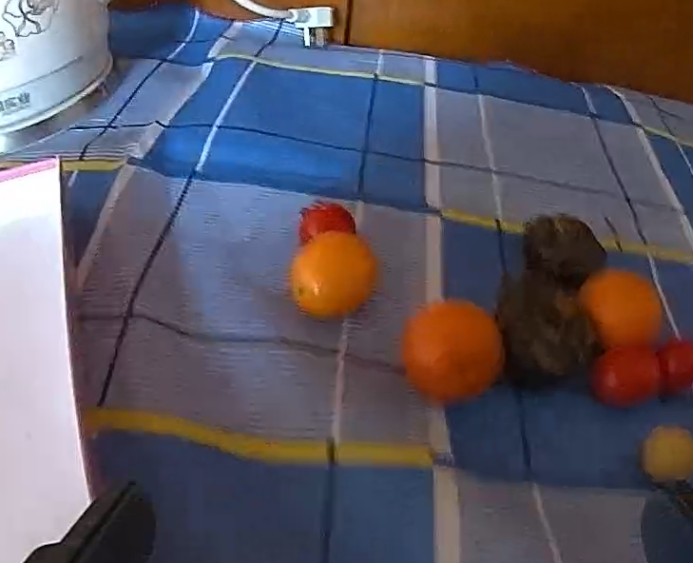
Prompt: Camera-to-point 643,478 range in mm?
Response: Its depth is about 212 mm.

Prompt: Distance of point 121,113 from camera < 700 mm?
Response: yep

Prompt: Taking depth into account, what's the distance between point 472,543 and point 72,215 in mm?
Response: 252 mm or so.

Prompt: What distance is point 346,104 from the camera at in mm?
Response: Depth: 395 mm.

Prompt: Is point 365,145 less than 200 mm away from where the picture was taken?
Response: nope

